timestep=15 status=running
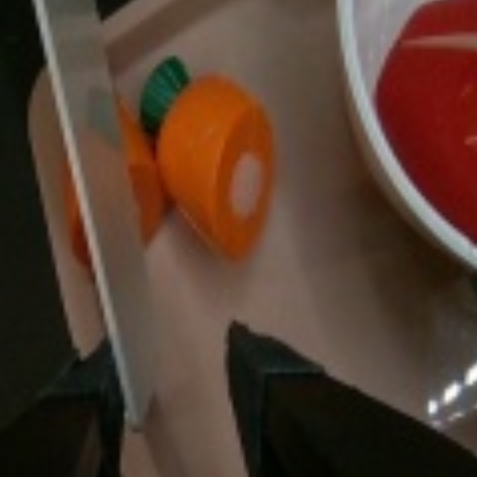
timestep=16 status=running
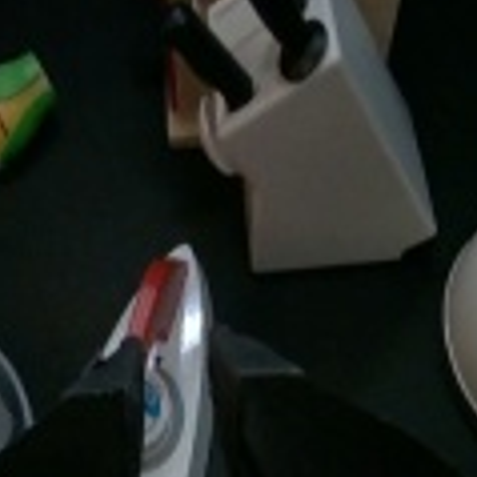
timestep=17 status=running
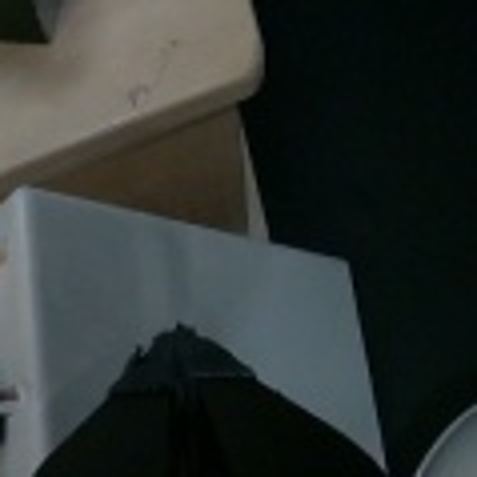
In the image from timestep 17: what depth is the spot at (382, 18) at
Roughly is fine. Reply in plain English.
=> Maybe 30 centimeters.
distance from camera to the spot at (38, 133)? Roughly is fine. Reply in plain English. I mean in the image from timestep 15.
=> Somewhere near 25 centimeters.
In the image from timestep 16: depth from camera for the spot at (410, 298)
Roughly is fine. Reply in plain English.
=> Around 38 centimeters.
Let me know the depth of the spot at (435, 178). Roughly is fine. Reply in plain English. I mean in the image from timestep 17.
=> About 27 centimeters.
